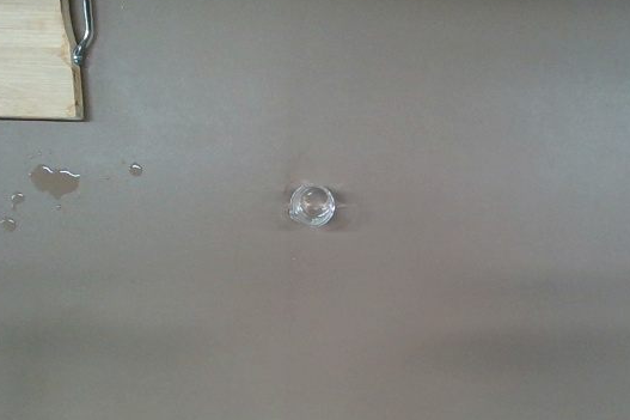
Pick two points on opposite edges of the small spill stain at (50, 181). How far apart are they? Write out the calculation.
True size ≈ 5.6 cm
Edge pixels: (31, 176), (77, 188)
Size in the image = √((77 − 31)² + (188 − 176)²) = 48 px
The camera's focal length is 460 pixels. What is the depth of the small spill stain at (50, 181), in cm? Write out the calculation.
Depth = focal length × true size / size in the image = 460 × 5.6 / 48 = 53.7 cm
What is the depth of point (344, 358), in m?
0.610
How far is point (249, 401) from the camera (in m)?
0.620
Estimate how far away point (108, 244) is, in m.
0.574
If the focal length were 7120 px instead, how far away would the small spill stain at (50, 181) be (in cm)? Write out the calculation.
Depth = focal length × true size / size in the image = 7120 × 5.6 / 48 = 830.7 cm
